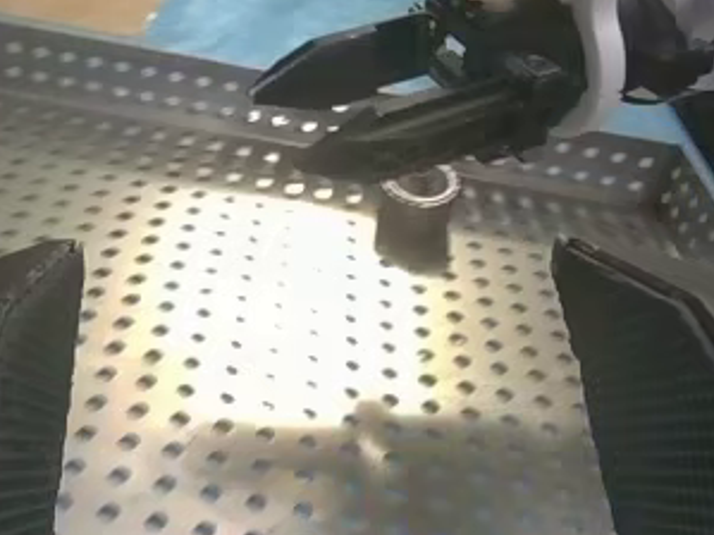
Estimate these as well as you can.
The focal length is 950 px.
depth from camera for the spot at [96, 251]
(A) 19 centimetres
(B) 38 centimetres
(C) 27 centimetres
B
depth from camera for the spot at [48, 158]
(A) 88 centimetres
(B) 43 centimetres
B
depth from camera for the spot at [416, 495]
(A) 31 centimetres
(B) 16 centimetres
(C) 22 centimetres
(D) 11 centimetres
A
